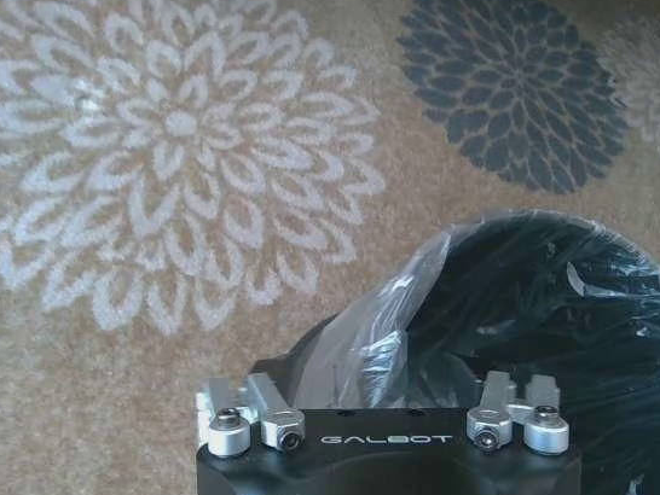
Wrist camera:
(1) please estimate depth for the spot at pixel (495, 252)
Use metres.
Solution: 0.241
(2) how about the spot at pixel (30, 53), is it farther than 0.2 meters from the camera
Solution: Yes
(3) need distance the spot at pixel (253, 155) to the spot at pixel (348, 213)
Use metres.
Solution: 0.119
